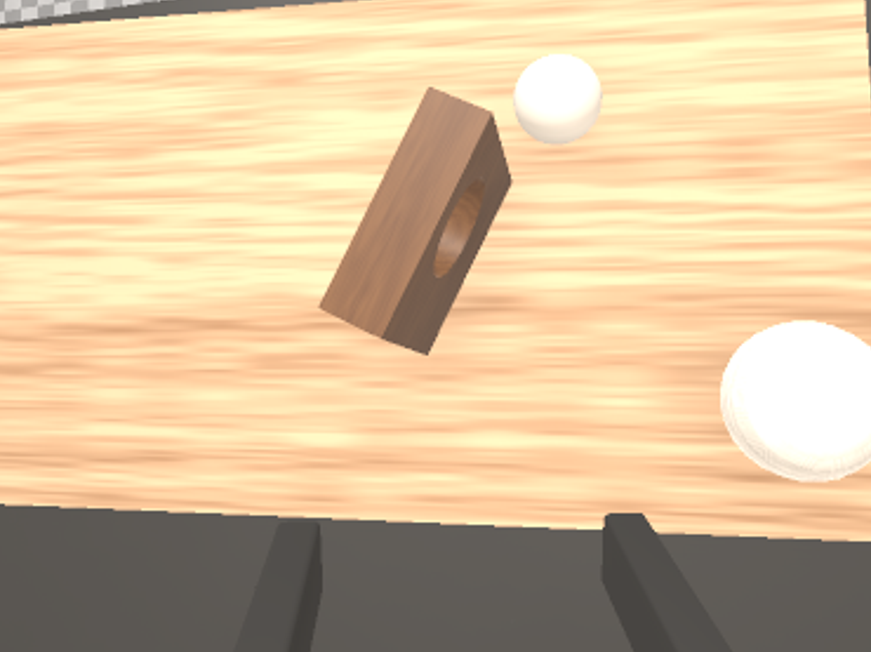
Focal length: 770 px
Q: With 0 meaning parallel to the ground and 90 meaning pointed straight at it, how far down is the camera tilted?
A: Around 78°
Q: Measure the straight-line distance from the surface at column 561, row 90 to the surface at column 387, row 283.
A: Around 13.0 centimeters
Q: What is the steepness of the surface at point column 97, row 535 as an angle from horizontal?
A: Around 0°
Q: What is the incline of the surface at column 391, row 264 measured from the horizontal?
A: Around 0°
